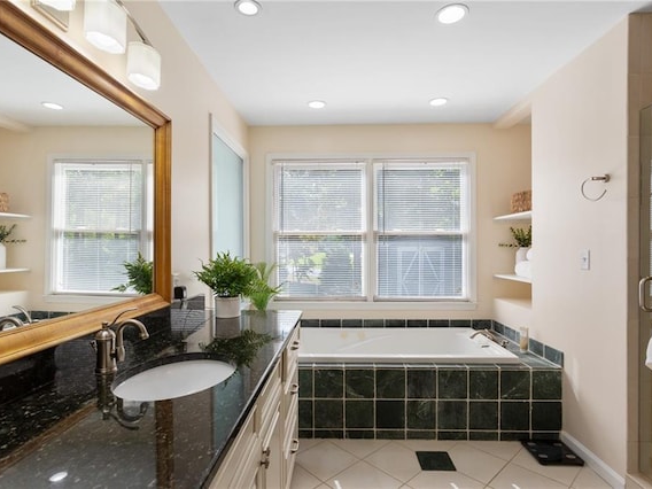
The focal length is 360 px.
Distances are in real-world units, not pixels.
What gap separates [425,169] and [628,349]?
216cm

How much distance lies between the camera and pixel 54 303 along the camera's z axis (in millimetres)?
1111

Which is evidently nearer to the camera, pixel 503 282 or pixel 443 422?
pixel 443 422

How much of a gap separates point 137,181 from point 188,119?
0.72 metres

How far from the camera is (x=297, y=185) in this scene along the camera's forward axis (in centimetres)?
356

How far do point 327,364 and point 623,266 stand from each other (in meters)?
1.77

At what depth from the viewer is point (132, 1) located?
154 cm

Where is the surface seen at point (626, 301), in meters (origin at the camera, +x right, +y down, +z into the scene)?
(1.55, 0.29, 1.85)

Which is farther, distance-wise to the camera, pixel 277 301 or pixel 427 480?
pixel 277 301

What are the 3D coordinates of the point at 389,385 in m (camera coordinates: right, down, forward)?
(0.42, 0.93, 2.38)

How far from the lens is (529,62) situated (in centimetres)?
231

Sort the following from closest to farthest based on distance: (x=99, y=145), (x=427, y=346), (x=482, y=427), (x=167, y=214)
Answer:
(x=99, y=145)
(x=167, y=214)
(x=482, y=427)
(x=427, y=346)

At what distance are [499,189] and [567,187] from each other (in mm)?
1112

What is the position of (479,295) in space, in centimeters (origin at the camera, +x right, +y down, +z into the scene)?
(146, 49, 342)

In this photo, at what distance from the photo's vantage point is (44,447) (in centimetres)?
70

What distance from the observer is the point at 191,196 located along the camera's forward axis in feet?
6.94

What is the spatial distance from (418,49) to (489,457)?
251cm

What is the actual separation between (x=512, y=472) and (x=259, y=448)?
1.69m

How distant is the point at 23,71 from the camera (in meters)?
1.01

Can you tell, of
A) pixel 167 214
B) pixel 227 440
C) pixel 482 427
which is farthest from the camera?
pixel 482 427

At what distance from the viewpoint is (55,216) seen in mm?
1114

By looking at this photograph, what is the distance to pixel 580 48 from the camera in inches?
84.8

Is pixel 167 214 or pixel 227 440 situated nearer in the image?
pixel 227 440
